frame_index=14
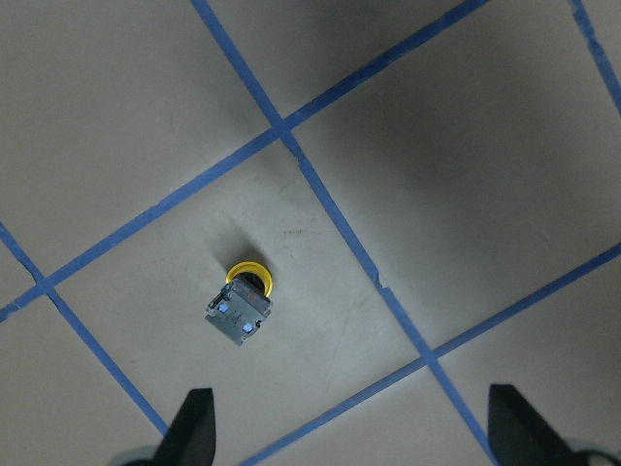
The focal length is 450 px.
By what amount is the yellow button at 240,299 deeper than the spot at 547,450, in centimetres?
~19.3 cm.
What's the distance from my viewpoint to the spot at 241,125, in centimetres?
~34.7 cm.
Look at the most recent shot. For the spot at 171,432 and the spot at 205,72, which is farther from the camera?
The spot at 205,72.
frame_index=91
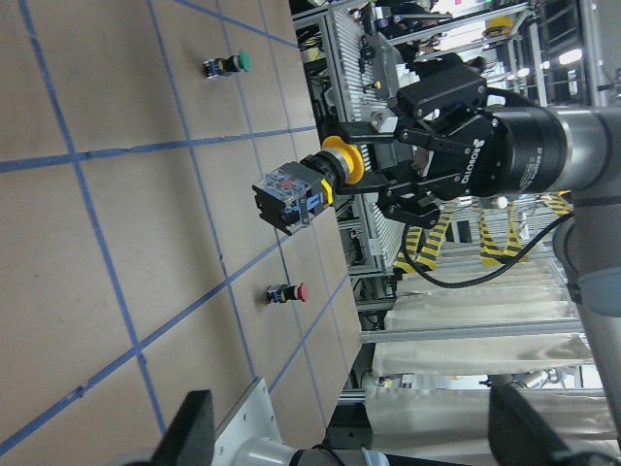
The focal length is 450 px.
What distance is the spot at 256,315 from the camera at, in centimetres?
~85.9 cm.
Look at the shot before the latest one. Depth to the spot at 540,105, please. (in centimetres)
~34.9 cm.
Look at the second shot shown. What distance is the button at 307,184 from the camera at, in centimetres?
~36.2 cm.
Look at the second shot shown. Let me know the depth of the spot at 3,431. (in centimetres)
~39.6 cm.
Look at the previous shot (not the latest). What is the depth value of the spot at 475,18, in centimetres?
~33.4 cm.
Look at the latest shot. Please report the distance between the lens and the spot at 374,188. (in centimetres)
~39.3 cm.
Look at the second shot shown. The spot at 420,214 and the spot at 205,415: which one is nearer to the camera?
The spot at 205,415.
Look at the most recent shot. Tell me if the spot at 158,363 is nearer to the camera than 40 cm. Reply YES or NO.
NO.
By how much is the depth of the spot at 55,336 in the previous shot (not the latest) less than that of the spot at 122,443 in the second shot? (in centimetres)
13.8 cm.
